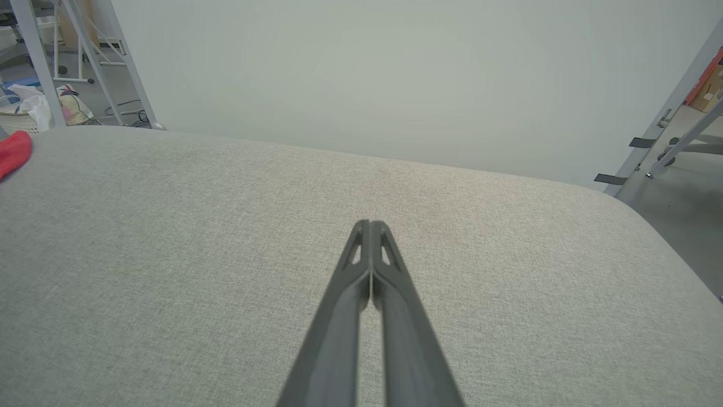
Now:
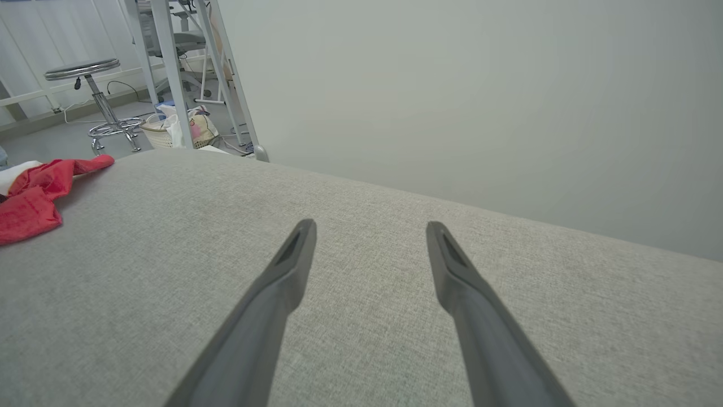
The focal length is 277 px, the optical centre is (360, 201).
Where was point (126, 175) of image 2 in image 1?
[53, 147]
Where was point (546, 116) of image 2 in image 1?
[380, 94]
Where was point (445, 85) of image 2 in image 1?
[317, 73]
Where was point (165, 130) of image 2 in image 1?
[25, 114]
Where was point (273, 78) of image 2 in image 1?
[170, 60]
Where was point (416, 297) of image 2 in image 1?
[300, 186]
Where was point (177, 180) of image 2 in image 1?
[110, 147]
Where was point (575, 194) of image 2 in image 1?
[404, 144]
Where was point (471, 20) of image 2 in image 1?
[328, 30]
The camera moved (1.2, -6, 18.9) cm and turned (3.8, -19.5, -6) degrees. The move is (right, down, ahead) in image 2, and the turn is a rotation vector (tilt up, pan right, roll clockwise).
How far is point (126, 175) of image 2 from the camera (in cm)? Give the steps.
In image 1: (53, 147)
Lens distortion: too large to triangulate
Depth by eye ≈ 38.0 cm
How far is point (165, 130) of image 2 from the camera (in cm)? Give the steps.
In image 1: (25, 114)
Lens distortion: too large to triangulate
Depth by eye ≈ 125.2 cm
